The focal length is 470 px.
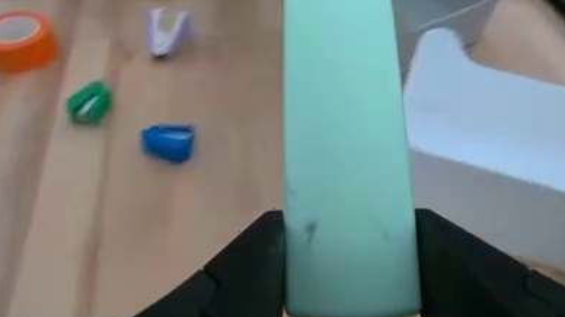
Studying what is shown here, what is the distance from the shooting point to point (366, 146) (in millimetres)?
104

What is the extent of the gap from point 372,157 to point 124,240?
0.259 m

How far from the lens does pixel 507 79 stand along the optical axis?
36.6cm

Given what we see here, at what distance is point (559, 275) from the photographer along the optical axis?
31.4 cm

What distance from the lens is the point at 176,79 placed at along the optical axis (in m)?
0.434

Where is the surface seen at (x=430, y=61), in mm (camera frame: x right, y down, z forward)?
(114, -75, 359)

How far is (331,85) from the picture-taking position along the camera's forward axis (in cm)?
11.0

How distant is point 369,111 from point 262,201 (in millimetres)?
247

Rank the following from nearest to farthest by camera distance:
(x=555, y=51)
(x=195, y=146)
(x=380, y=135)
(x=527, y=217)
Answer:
(x=380, y=135) → (x=527, y=217) → (x=195, y=146) → (x=555, y=51)

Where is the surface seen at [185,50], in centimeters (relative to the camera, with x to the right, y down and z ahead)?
(-9.5, -10.7, 46.5)

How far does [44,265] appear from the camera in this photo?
0.308 m

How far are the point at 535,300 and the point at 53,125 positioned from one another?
0.397m

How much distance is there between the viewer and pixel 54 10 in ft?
1.646

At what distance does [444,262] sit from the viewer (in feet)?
0.269

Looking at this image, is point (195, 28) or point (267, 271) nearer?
point (267, 271)

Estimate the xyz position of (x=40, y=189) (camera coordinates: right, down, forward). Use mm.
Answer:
(-175, 22, 347)

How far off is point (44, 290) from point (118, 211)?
0.220ft

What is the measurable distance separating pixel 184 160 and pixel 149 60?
139 mm

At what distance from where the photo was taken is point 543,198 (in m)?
0.265

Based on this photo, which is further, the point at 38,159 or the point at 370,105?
the point at 38,159

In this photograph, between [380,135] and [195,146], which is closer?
[380,135]

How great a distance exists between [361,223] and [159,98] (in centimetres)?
34.9

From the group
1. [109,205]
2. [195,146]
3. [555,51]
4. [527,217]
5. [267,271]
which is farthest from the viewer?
[555,51]
